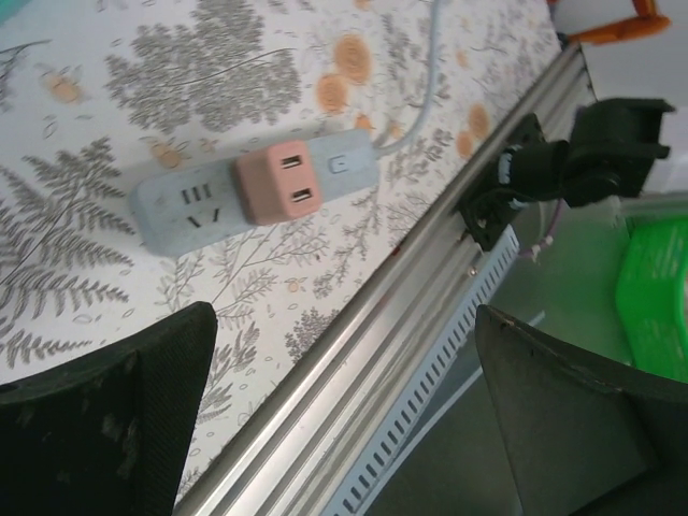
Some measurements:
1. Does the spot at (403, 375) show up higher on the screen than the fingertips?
no
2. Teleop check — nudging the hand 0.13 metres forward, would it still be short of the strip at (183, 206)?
no
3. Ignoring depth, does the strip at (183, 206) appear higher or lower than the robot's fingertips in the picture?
higher
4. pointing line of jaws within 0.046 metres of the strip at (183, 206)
no
